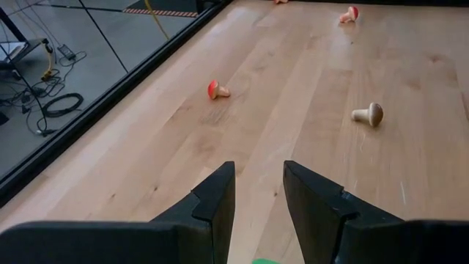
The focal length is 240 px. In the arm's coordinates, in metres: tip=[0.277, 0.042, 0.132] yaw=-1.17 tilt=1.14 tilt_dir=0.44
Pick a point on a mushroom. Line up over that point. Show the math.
Mushroom: pixel (370, 114)
Spot straight below the gripper: below the image
Gap right in the image ≈ 0.146 m
Gap up in the image ≈ 0.161 m
Image right, in the arm's axes = (cos(yaw), sin(yaw)) = (cos(-1.17), sin(-1.17)) = (0.390, -0.921)
Image up, in the arm's axes = (-sin(yaw), cos(yaw)) = (0.921, 0.390)
Move = gap right × image right + gap up × image up = 0.146 × (0.390, -0.921) + 0.161 × (0.921, 0.390) = (0.205, -0.072) m
Goal = tip + move = (0.277, 0.042) + (0.205, -0.072) = (0.482, -0.030) m
Length of the move = √(0.205² + (-0.072)²) = 0.217 m
Lined up before the move (within 0.02 m)? 0.217 ≥ 0.02, so no
